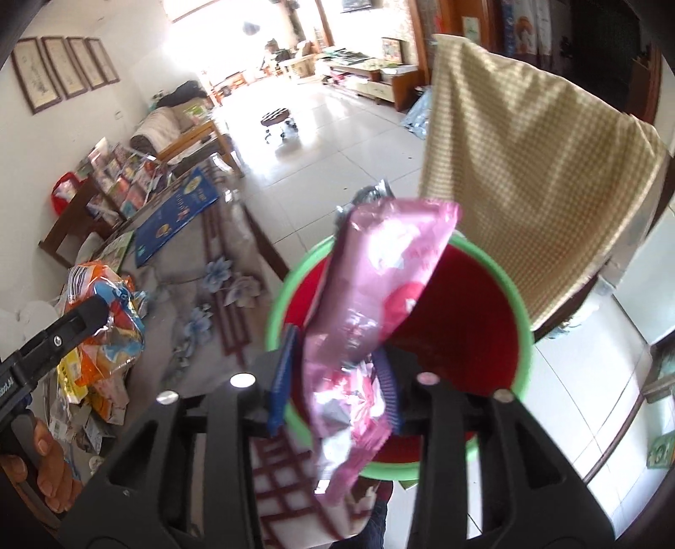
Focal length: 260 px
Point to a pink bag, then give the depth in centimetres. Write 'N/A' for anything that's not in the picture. 371,304, 9.0 centimetres
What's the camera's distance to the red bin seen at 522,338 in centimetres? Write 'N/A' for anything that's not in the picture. 17.4 centimetres
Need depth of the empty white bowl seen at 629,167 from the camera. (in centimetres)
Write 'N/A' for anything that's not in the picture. N/A
